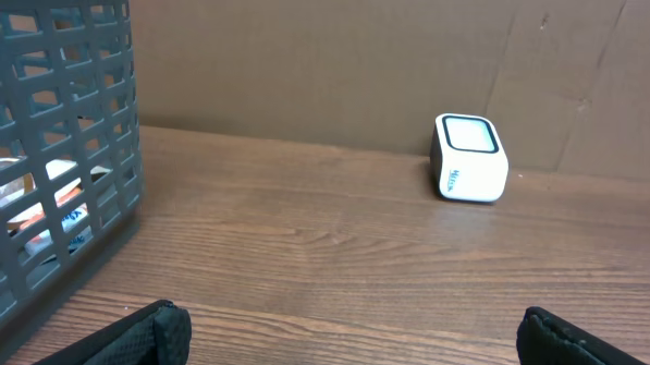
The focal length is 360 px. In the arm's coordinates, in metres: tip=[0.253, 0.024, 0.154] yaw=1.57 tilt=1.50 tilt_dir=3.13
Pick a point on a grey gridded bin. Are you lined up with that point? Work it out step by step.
Grey gridded bin: at (69, 104)
Where the gripper would land if lowered straight down: below the image
Offset right in the image: about -0.191 m
Offset up in the image: about 0.173 m
Image right, in the arm's axes = (cos(yaw), sin(yaw)) = (cos(1.57), sin(1.57)) = (0.001, 1.000)
Image up, in the arm's axes = (-sin(yaw), cos(yaw)) = (-1.000, 0.001)
Move = offset right * image right + offset up * image up = -0.191 * (0.001, 1.000) + 0.173 * (-1.000, 0.001) = (-0.173, -0.191) m
Goal = tip + move = (0.253, 0.024) + (-0.173, -0.191) = (0.080, -0.167) m
Length of the move = sqrt((-0.173)^2 + (-0.191)^2) = 0.258 m
Lined up (within 0.02 m)? 0.258 >= 0.02, so no
